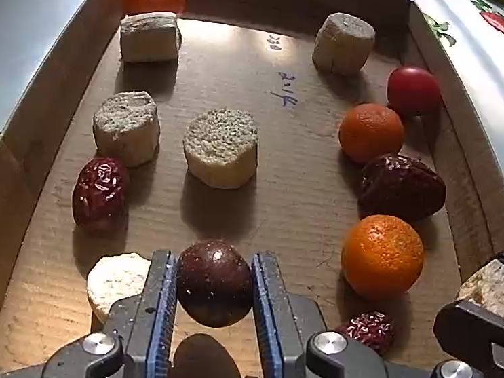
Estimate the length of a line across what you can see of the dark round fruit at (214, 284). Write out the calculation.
Actual size ≈ 2.5 cm
Opposite edges: (214, 239), (214, 328)
Size in pixels = 328 - 239 = 89 px
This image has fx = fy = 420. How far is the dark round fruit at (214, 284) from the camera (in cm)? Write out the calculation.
Distance from the camera = focal length × actual size / size in pixels = 420 × 2.5 / 89 = 11.8 cm
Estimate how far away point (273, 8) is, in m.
0.273
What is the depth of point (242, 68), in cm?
22.7
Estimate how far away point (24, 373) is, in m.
0.071
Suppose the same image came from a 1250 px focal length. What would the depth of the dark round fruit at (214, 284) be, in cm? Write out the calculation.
Distance from the camera = focal length × actual size / size in pixels = 1250 × 2.5 / 89 = 35.1 cm
